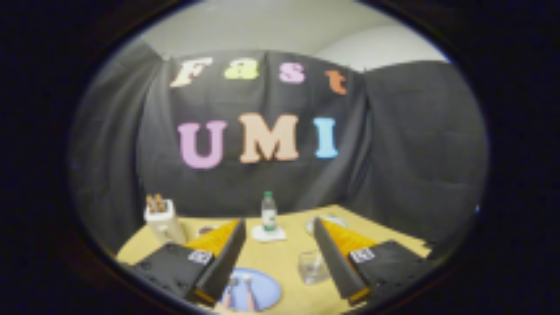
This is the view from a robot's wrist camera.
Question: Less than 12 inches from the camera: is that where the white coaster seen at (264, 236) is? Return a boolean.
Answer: false

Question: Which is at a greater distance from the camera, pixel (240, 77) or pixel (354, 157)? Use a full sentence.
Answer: Looking at pixel (240, 77) and pixel (354, 157), the one further back is pixel (354, 157).

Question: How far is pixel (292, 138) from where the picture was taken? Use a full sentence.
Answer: Seen from the camera, pixel (292, 138) lies at a depth of 32.9 inches.

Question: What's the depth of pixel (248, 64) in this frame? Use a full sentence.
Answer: In camera coordinates, pixel (248, 64) has a depth of 27.9 inches.

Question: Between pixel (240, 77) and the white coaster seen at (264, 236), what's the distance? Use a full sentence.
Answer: The estimated distance from the white coaster seen at (264, 236) to pixel (240, 77) is 39.4 inches.

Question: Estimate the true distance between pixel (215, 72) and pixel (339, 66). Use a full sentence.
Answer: Measured point to point, pixel (215, 72) and pixel (339, 66) are 40.1 inches apart.

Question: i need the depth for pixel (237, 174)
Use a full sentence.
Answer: The estimated depth of pixel (237, 174) from the camera is 30.5 inches.

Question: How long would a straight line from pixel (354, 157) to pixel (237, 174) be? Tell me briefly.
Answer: Straight-line distance, pixel (354, 157) to pixel (237, 174): 31.2 inches.

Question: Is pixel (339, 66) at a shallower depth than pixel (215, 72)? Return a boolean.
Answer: false

